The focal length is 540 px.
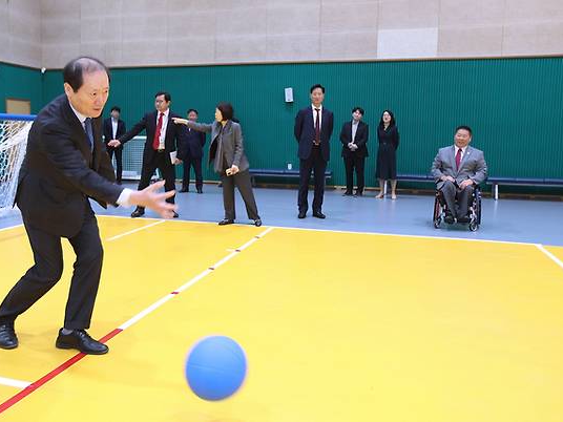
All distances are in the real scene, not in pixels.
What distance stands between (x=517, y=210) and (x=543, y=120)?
141 inches

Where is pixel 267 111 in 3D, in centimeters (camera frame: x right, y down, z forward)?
(-37, -260, 1401)

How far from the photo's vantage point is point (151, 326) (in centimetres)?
353

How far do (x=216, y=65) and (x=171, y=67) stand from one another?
1.33 meters

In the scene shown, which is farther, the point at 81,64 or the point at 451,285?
the point at 451,285

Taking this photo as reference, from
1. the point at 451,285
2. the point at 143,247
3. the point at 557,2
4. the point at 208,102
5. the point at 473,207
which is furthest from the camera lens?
the point at 208,102

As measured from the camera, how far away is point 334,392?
2.70 meters

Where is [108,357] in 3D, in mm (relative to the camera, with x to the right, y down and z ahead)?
(-991, 841, 3032)

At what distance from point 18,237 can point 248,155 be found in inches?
334

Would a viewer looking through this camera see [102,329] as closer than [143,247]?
Yes

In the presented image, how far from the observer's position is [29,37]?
14854 millimetres

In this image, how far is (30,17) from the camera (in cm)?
1482

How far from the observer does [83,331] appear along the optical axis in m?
3.14

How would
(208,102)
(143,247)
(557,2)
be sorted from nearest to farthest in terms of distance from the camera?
(143,247), (557,2), (208,102)

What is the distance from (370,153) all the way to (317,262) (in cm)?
855

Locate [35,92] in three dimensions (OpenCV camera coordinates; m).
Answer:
(-7.15, -3.43, 15.27)

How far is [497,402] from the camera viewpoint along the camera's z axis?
2643mm

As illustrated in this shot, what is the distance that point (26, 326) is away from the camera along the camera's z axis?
3464 mm

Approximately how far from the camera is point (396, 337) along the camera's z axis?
3465 mm

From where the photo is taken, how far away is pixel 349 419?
2.44m

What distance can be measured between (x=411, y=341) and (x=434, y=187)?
1023 cm

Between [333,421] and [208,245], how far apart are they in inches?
153

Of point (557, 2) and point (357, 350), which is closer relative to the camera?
point (357, 350)
